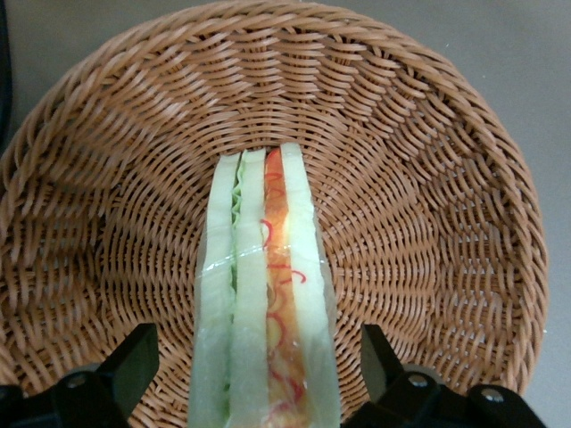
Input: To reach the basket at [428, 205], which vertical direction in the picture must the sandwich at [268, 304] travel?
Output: Up
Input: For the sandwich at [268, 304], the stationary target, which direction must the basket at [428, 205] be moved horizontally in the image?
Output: Left
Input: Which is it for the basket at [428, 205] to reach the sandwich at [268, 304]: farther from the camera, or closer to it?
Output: Closer
